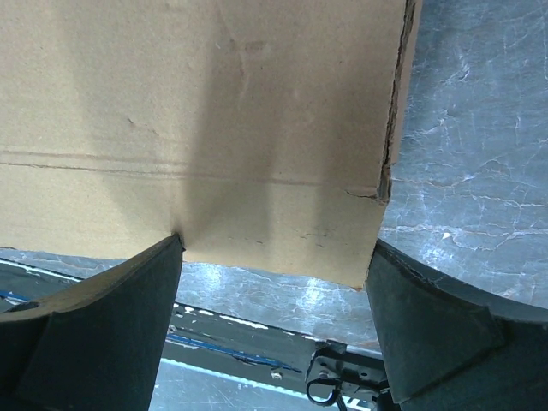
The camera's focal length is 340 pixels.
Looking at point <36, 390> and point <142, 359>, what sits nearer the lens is point <36, 390>.
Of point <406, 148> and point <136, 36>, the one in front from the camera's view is point <136, 36>.
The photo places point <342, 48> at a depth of 101 millimeters.
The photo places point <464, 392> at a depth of 74 millimeters.
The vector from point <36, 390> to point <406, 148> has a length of 185 millimeters.
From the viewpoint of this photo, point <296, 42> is 102 millimeters away.
